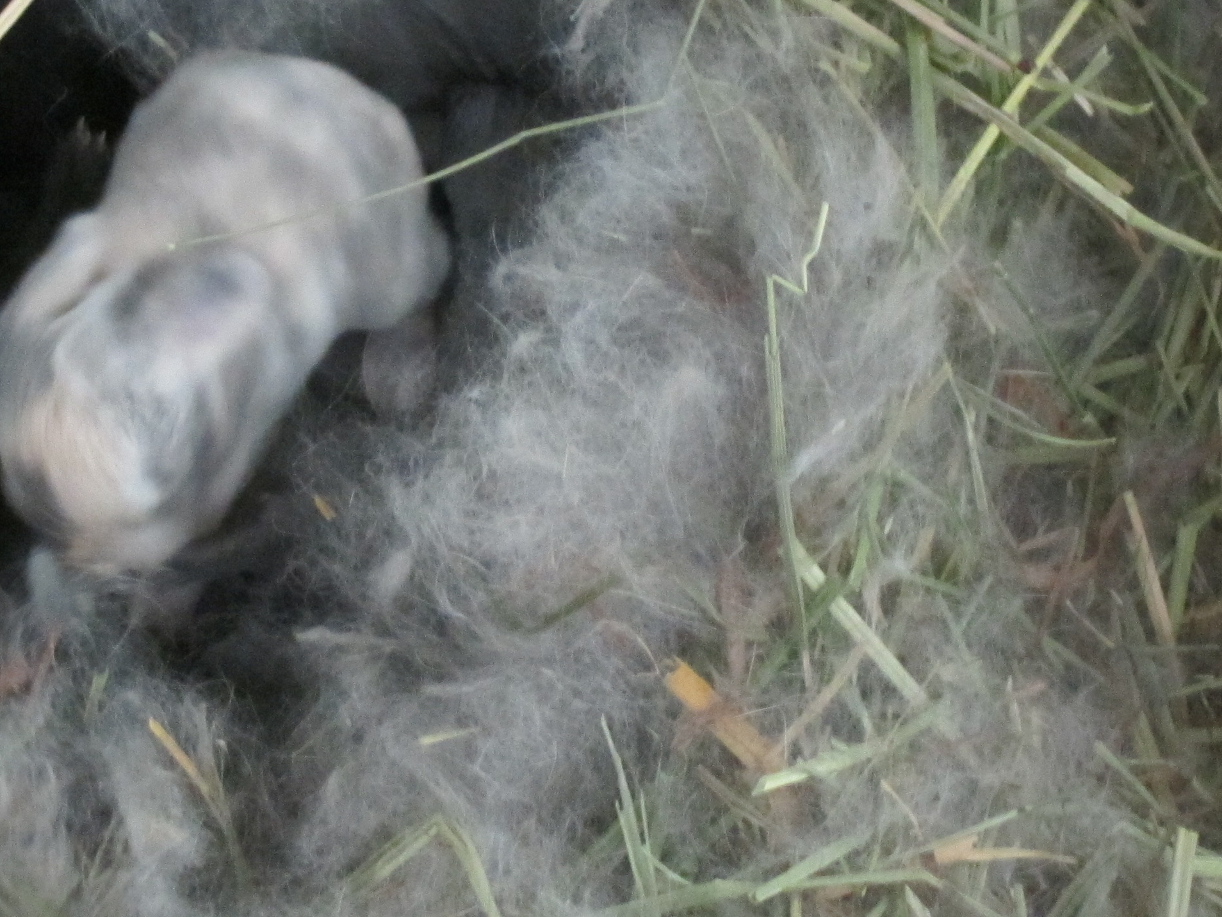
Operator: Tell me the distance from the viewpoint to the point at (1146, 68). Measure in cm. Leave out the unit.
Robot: 50.7
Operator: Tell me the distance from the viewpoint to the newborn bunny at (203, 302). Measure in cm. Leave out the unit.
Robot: 47.0
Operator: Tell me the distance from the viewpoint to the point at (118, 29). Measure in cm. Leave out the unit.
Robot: 52.0
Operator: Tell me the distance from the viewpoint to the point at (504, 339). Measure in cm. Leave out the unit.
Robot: 50.2
